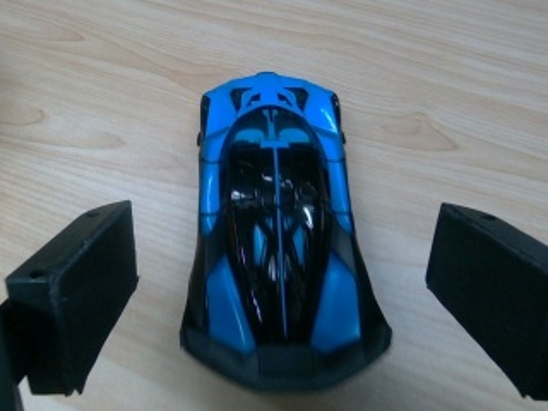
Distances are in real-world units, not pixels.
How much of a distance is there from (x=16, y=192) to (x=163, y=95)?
0.09m

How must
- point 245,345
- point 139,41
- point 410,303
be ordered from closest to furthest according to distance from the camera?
1. point 245,345
2. point 410,303
3. point 139,41

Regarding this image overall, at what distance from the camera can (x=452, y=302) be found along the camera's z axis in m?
0.09

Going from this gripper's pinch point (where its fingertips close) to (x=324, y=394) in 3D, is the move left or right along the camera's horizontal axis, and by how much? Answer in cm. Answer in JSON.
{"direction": "right", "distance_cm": 1.9}

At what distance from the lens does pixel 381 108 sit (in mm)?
210

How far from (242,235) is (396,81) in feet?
0.47

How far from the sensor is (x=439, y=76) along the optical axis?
0.733 ft

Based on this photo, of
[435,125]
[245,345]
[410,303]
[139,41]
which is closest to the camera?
[245,345]

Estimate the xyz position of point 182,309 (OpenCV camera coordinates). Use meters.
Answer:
(-0.038, 0.043, 0.153)

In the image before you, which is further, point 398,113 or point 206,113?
point 398,113

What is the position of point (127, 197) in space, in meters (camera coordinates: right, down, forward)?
(-0.071, -0.004, 0.175)

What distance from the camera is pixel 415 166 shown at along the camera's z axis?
19.3 cm

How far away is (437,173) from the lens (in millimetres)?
191

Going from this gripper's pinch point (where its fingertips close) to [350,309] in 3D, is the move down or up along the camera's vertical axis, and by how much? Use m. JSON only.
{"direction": "down", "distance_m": 0.029}

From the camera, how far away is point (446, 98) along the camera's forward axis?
0.22 metres

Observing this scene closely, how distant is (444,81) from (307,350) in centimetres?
17.7

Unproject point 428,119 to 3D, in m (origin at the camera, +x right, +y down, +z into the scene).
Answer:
(0.083, -0.047, 0.208)

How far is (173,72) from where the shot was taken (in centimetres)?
21.5

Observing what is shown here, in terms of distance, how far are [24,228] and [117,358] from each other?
0.254ft

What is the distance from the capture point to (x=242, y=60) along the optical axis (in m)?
0.22

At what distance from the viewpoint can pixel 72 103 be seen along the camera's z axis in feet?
0.66

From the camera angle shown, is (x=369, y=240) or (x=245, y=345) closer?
(x=245, y=345)

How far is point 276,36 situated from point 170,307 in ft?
0.57

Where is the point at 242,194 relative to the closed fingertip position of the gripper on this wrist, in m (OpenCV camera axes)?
(-0.012, -0.011, 0.032)

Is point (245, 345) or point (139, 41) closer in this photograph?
point (245, 345)

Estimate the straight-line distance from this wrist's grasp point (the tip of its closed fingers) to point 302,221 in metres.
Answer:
0.03

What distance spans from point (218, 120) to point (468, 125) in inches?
5.32
